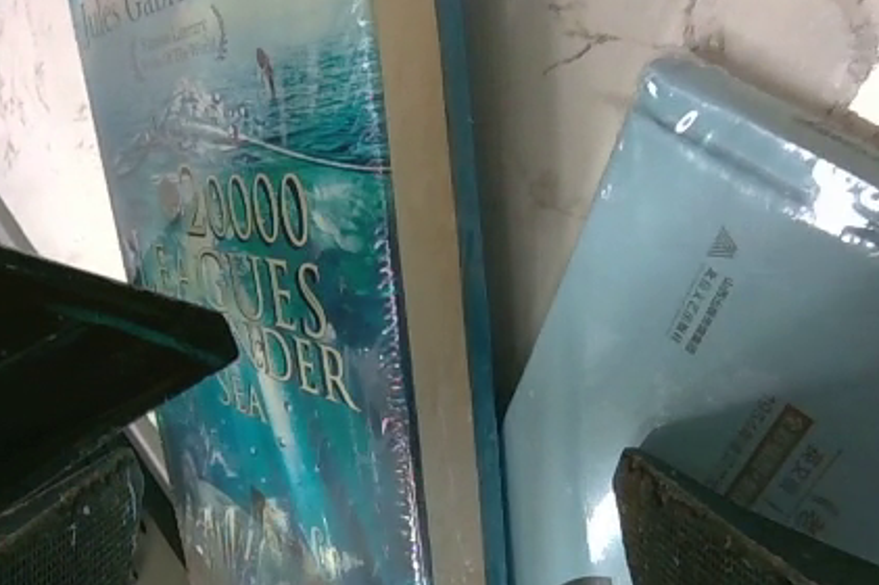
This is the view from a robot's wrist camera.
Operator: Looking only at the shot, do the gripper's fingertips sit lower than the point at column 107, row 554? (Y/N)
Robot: N
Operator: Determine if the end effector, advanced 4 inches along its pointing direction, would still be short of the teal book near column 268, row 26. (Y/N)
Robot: N
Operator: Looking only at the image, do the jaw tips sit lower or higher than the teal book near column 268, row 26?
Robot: lower
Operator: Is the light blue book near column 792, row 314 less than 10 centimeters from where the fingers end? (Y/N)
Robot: Y
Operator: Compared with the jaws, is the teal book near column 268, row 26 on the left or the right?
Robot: left
